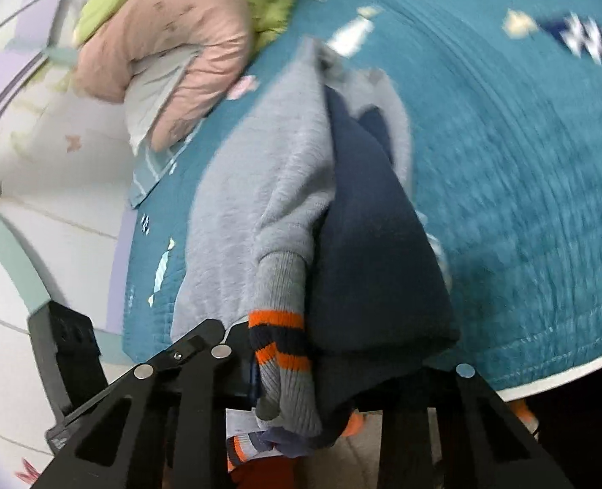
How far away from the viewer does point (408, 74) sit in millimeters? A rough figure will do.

210mm

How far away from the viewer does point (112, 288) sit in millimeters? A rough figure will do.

758mm

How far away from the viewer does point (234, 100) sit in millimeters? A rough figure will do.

532mm

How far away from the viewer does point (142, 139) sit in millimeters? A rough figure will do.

648mm

